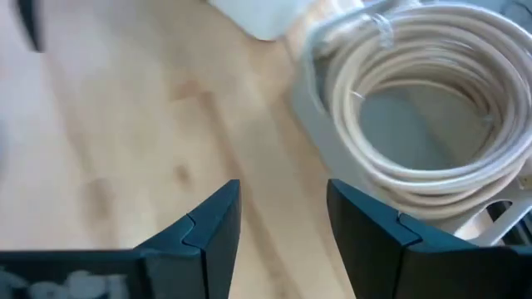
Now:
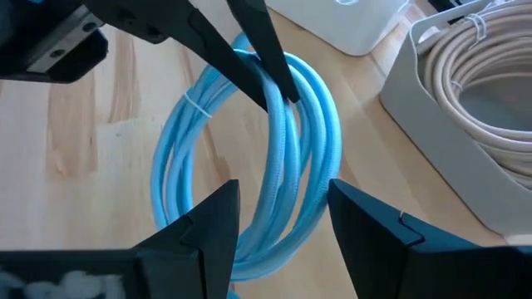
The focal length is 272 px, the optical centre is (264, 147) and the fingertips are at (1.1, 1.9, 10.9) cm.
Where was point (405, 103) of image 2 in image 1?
[306, 112]
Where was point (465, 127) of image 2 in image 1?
[353, 160]
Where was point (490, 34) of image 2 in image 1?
[397, 40]
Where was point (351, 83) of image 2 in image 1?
[258, 75]
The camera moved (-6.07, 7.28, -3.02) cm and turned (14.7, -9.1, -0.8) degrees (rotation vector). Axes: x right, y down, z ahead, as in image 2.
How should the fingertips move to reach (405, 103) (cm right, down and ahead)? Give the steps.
Match in image 1: (306, 112)
Lens distortion: small
With the camera's turn undone = (306, 112) rotated by (-14.7, 9.1, 0.8) degrees = (352, 183)
Disparity in y = 183 - 103 = 80 px
Pixels from centre = 183 - 147 = 36 px
Depth = (focal length * move down - pixels from centre * move ahead) / disparity = (272 * 7.28 - 36 * (-3.02)) / 80 = (1980.16 - (-108.72)) / 80 = 2088.88 / 80 = 26.1 cm
Right of the camera = (x - centre x) * depth / focal length = (405 - 264) * 26.1 / 272 = 13.5 cm
Down from the camera = (y - centre y) * depth / focal length = (103 - 147) * 26.1 / 272 = -4.2 cm
Offset = (right, down, depth) - fingertips = (13.5, -4.2, 26.1) - (1.1, 1.9, 10.9) = (12.4, -6.1, 15.2) cm
Would closing now pinch that exact spot? no
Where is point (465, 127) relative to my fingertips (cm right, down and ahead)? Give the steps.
Match in image 1: (353, 160)
Lens distortion: small
With the camera's turn undone = (353, 160) rotated by (-14.7, 9.1, 0.8) degrees = (409, 238)
Disparity in y = 238 - 127 = 111 px
Pixels from centre = 238 - 147 = 91 px
Depth = (focal length * move down - pixels from centre * move ahead) / disparity = (272 * 7.28 - 91 * (-3.02)) / 111 = (1980.16 - (-274.82)) / 111 = 2254.98 / 111 = 20.3 cm
Right of the camera: about 15.2 cm
Down from the camera: about -1.5 cm
Offset = (right, down, depth) - fingertips = (15.2, -1.5, 20.3) - (1.1, 1.9, 10.9) = (14.1, -3.4, 9.4) cm
Would closing now pinch that exact spot? no
